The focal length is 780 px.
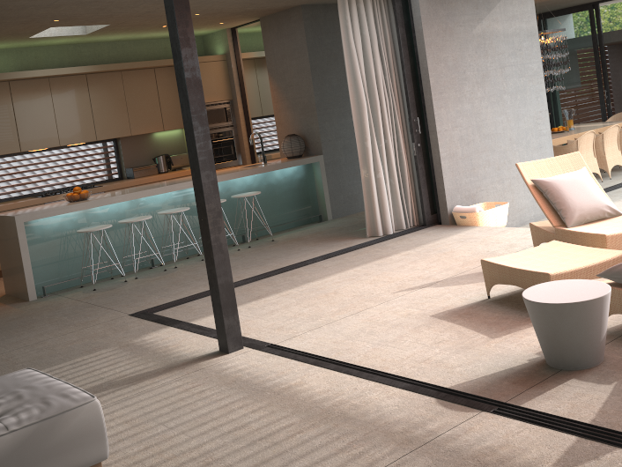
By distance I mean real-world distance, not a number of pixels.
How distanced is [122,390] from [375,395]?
170 cm

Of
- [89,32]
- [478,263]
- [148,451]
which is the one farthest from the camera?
[89,32]

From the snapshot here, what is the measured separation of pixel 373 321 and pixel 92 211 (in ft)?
14.3

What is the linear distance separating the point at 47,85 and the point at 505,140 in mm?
6135

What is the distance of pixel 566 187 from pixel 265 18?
5817 mm

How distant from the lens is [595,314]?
13.4ft

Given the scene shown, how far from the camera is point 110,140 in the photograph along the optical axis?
11.7 metres

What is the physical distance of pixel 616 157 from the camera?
41.2 feet

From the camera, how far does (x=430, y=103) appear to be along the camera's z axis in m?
8.84

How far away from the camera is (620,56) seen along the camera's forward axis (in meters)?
20.0

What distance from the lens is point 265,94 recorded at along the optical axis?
12.7 m

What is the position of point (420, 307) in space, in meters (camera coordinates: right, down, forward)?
(0.82, 0.54, 5.86)

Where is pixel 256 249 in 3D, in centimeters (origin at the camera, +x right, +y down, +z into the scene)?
(-64, 18, 928)

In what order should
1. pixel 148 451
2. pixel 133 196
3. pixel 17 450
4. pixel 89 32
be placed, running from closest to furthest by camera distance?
1. pixel 17 450
2. pixel 148 451
3. pixel 133 196
4. pixel 89 32

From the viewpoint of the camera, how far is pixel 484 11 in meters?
9.31

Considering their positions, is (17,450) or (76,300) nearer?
(17,450)

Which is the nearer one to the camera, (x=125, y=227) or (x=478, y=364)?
(x=478, y=364)

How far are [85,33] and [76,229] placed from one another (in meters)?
3.04

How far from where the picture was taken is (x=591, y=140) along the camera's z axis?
12.1 m

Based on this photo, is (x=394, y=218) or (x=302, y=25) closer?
(x=394, y=218)

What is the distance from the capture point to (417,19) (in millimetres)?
8699

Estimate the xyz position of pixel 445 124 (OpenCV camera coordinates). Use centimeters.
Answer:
(157, -126, 894)

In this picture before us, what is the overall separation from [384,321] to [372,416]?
5.56 feet
